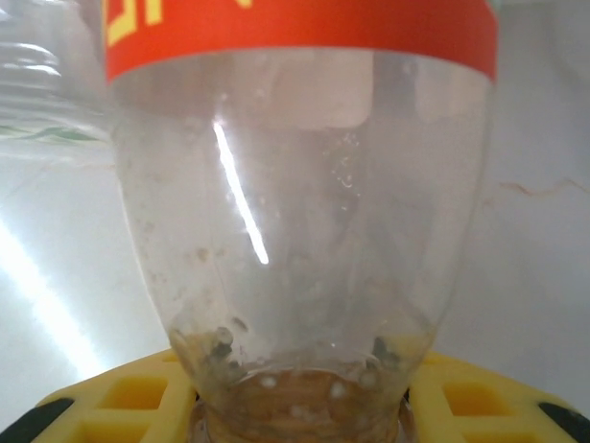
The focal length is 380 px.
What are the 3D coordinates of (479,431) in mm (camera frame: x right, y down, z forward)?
(28, 33, 57)

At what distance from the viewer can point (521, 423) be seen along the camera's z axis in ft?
0.19

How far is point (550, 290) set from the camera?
123 millimetres

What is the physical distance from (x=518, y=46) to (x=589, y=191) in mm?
52

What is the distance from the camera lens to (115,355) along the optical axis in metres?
0.12

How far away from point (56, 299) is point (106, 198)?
3.7 centimetres

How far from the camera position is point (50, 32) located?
11.6 cm

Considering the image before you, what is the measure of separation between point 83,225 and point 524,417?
0.12 metres

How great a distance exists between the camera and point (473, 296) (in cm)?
12.3

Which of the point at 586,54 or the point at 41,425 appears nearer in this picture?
the point at 41,425

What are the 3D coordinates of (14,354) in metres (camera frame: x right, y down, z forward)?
(-0.091, 0.043, 0.121)

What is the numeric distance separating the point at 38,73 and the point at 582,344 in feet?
0.65

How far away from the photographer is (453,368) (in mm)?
75

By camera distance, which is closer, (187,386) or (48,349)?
(187,386)

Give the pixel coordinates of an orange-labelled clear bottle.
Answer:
[299, 186]

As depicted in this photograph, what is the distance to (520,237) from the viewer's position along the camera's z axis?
0.12 meters

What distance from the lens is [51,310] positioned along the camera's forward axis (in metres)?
0.12
